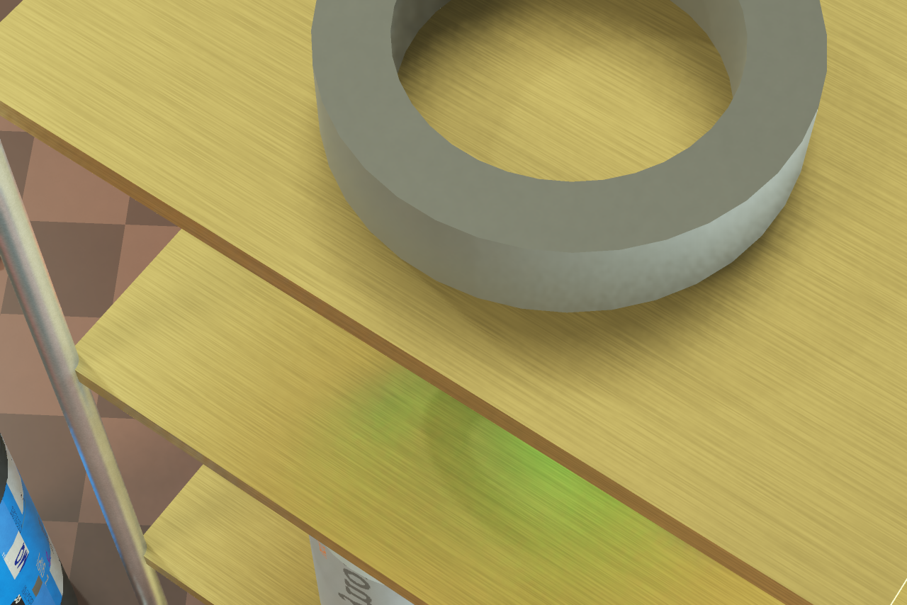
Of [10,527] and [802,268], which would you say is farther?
[10,527]

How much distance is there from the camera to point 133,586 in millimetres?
697

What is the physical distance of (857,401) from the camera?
0.393 metres

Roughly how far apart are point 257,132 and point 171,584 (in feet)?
1.429

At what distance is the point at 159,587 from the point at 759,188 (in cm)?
38.0

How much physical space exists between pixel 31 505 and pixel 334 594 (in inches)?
6.82

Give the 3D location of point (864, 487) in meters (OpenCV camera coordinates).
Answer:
(0.082, 0.037, 0.383)

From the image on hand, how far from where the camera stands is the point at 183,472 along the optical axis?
85.2 centimetres

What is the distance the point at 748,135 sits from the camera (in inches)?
15.62

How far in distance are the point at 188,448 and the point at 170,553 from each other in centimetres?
14.1

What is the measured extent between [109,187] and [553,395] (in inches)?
22.44

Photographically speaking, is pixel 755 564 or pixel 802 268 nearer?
pixel 755 564

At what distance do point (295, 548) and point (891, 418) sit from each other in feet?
1.068

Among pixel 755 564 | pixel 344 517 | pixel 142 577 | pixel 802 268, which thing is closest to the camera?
pixel 755 564

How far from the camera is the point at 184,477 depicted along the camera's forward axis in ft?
2.790

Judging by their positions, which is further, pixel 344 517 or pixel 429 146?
pixel 344 517

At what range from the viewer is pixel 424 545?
1.729ft

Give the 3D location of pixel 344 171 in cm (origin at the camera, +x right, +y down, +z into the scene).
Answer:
(-2.3, -2.8, 40.7)

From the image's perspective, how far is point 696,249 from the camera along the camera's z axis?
393mm

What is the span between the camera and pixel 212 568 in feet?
2.206

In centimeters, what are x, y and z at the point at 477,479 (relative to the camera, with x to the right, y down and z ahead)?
(0.7, 4.9, 53.7)

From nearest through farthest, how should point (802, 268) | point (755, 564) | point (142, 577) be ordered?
point (755, 564), point (802, 268), point (142, 577)

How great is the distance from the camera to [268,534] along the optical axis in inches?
26.72
